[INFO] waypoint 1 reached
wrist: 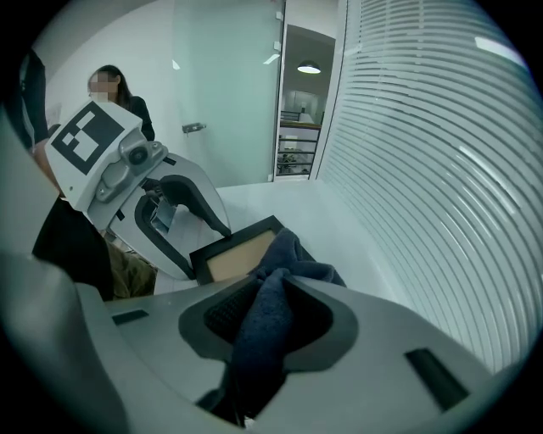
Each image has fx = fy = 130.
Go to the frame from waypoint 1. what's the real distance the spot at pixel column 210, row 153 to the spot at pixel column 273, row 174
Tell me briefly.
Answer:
Estimated: 0.764 m.
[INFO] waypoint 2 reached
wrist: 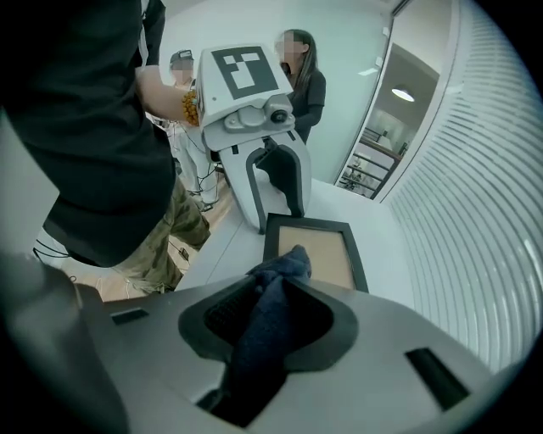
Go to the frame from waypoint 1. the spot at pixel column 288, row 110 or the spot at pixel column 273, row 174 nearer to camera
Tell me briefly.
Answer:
It looks like the spot at pixel column 273, row 174 is nearer.
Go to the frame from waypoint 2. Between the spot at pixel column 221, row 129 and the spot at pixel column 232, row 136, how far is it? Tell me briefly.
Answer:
Just about 0.014 m.
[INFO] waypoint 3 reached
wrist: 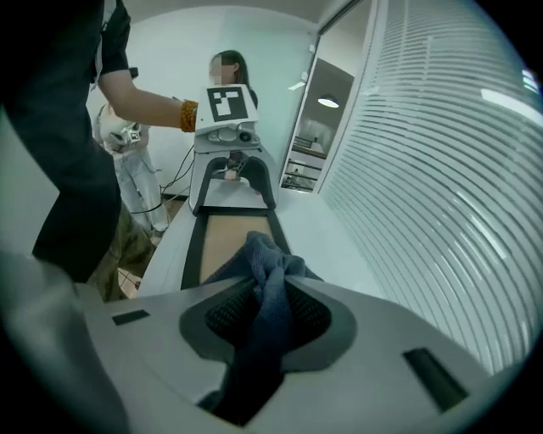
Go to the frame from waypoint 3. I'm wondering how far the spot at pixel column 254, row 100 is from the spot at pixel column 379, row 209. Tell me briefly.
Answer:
Approximately 0.435 m.
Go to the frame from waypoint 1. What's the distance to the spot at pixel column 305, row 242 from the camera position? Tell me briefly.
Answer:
It's 0.160 m away.
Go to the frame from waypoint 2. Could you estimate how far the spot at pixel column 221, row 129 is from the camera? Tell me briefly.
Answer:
0.106 m, roughly.
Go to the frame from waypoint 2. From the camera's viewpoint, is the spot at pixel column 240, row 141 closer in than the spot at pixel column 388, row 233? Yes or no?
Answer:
Yes
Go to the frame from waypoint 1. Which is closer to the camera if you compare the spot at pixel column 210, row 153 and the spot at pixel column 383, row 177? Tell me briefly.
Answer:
The spot at pixel column 383, row 177 is nearer the lens.
